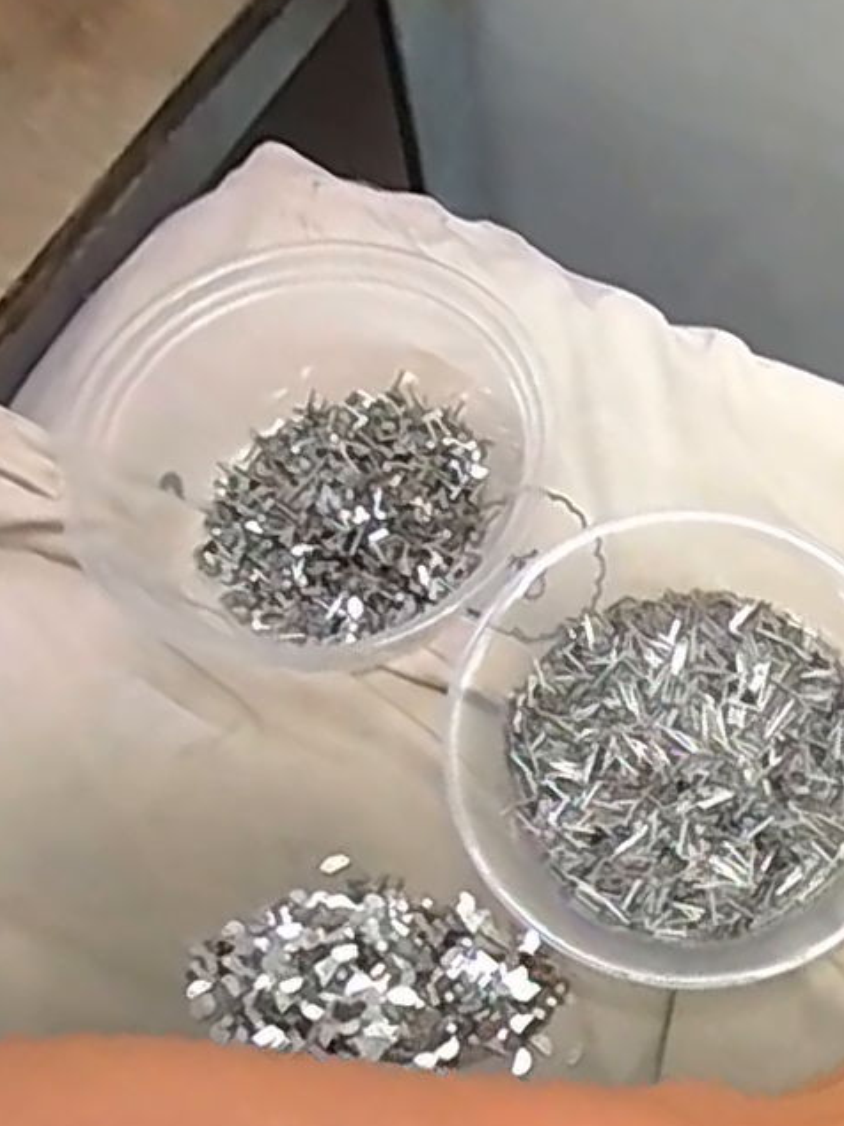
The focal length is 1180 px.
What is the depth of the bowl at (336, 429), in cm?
35.9
